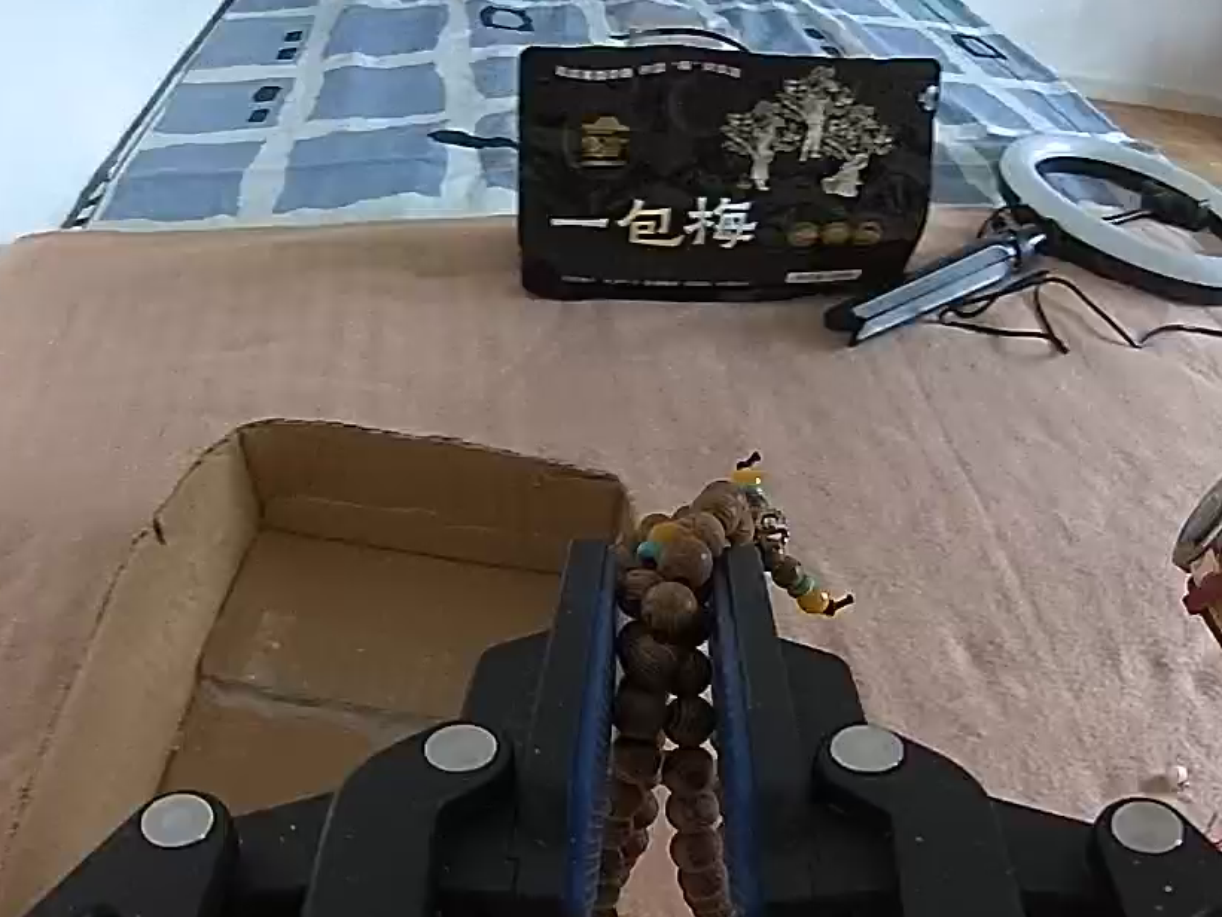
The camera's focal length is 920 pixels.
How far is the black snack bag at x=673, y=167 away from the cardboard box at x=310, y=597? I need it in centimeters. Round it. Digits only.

29

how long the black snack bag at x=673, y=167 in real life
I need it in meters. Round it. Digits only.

0.24

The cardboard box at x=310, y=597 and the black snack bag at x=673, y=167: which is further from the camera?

black snack bag

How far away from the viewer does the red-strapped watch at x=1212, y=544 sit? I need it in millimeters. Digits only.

177

